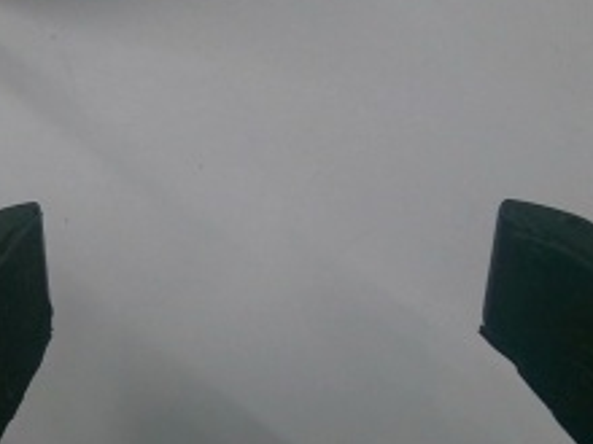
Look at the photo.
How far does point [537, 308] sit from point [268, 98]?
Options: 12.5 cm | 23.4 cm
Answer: 12.5 cm
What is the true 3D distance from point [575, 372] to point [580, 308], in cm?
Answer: 0.9 cm
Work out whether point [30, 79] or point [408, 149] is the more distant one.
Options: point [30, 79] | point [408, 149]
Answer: point [408, 149]
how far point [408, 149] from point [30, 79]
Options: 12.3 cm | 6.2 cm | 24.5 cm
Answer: 12.3 cm
